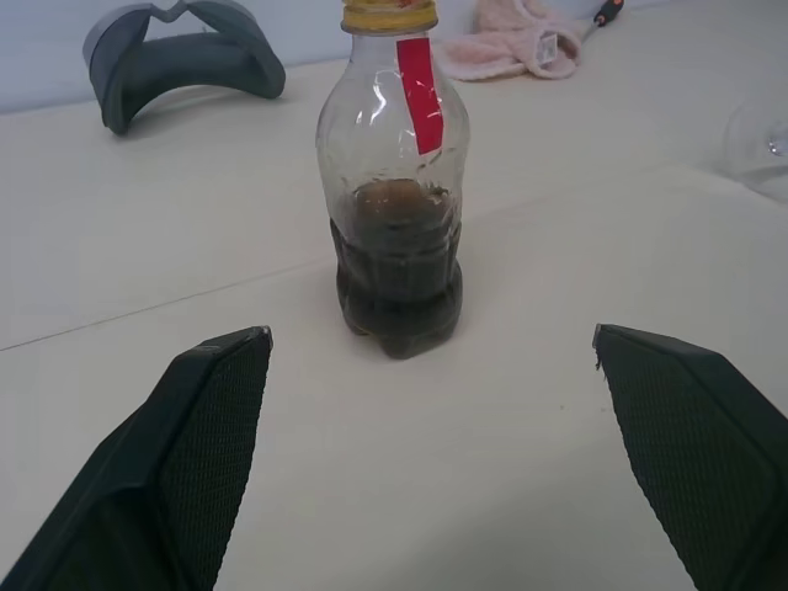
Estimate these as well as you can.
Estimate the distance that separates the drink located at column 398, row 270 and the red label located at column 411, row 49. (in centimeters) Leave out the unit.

8.6

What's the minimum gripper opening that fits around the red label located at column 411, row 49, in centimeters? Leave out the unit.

1.1

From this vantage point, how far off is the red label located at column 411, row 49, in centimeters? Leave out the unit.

16.9

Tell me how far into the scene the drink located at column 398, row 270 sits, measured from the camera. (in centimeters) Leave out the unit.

21.1

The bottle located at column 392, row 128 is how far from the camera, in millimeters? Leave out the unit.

180

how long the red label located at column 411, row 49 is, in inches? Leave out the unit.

1.5

